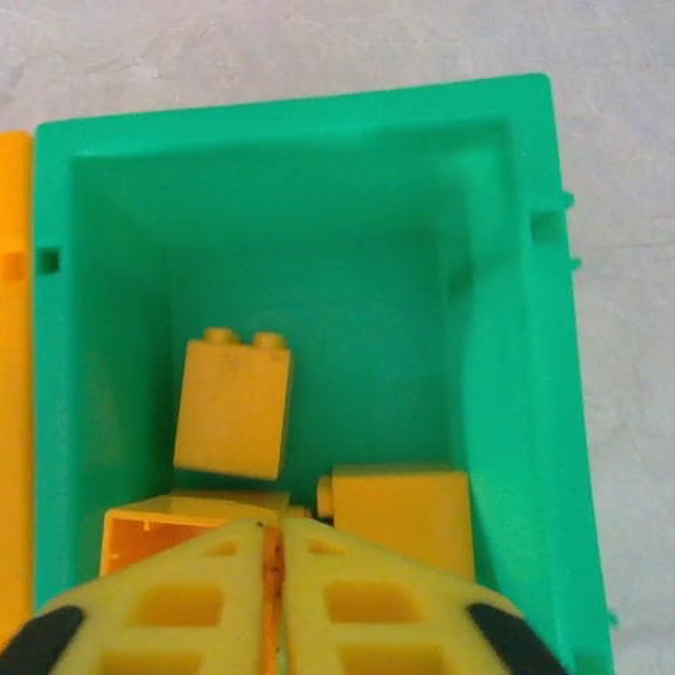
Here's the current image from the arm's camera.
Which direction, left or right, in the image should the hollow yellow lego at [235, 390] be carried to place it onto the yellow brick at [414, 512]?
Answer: right
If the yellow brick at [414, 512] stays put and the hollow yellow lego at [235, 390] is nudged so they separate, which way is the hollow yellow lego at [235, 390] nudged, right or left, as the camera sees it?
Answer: left
